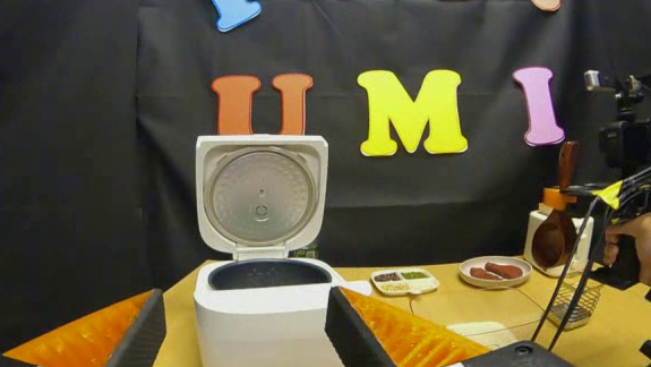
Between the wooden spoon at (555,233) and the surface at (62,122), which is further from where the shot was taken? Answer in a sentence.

Comparing how far the surface at (62,122) and the wooden spoon at (555,233) are from the camera, the farther is the surface at (62,122).

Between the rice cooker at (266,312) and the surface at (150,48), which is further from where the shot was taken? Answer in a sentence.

Comparing how far the surface at (150,48) and the rice cooker at (266,312) are from the camera, the farther is the surface at (150,48).

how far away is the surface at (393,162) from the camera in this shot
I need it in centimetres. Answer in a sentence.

The surface at (393,162) sits 111.7 centimetres from the camera.

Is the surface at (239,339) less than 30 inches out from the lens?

Yes.

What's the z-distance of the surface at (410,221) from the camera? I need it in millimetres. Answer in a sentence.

Looking through the camera, the surface at (410,221) is about 1117 millimetres away.

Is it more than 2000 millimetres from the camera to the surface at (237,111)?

No.

